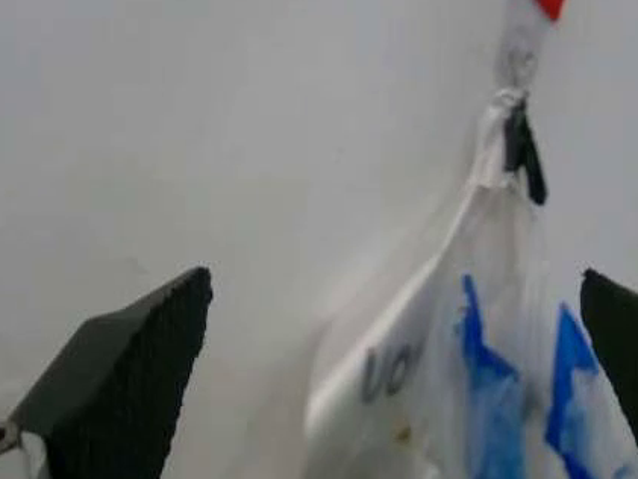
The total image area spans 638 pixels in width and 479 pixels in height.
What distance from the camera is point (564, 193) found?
0.43 metres

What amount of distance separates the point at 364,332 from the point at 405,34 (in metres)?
0.17

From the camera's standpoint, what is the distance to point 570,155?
42.6 centimetres

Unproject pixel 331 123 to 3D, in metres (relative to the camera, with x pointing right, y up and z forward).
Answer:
(0.009, 0.061, 0.357)

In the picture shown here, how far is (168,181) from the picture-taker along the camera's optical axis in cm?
33.4

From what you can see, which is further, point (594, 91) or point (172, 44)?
point (594, 91)

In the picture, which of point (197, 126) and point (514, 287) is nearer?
point (197, 126)

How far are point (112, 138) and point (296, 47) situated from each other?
12.6 cm

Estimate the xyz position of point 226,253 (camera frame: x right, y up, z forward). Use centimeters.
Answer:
(-6.5, -0.8, 35.5)

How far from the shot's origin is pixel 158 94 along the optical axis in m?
0.32

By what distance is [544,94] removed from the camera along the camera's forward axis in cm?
40.5

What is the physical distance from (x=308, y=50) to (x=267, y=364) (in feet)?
0.58

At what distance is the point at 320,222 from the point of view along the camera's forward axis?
0.37 metres

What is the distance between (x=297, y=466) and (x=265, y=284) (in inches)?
4.82

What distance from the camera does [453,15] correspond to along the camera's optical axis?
36.8cm

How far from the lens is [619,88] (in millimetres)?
426

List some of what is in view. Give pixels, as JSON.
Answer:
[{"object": "bag", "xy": [508, 423]}]
